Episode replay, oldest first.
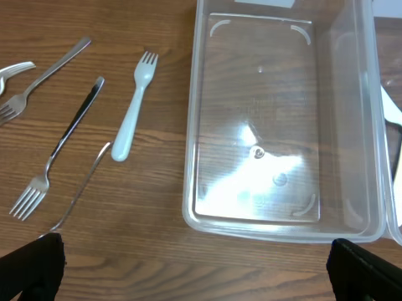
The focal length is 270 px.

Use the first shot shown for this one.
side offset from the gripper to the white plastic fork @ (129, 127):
left 3.5 in
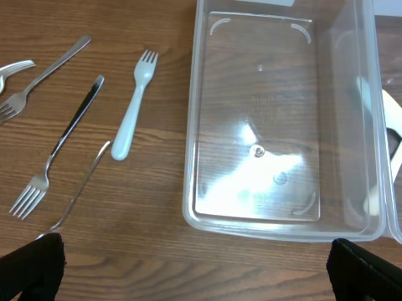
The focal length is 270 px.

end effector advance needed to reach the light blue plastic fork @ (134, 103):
11.0 in
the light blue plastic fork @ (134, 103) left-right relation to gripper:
left
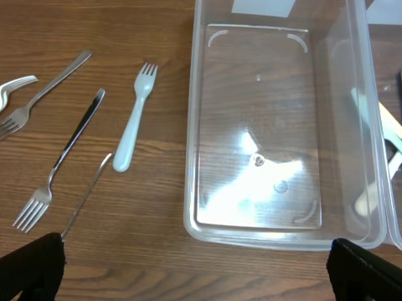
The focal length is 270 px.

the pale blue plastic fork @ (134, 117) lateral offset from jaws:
left 3.3 in
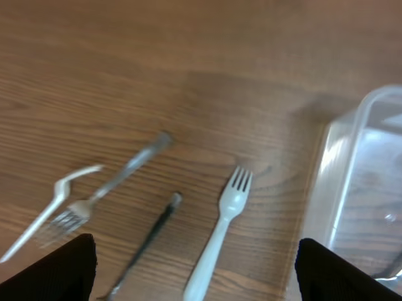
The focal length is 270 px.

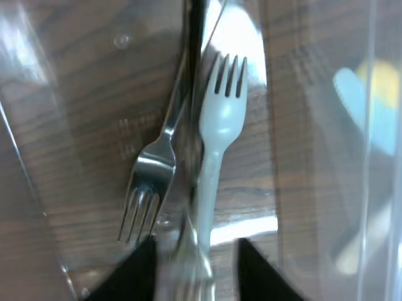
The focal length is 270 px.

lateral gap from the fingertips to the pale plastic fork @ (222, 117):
right 0.6 in
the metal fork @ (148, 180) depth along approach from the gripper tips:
2.9 in
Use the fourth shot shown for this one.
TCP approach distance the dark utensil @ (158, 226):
6.4 in
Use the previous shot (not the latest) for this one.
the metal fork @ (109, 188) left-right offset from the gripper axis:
left 3.9 in
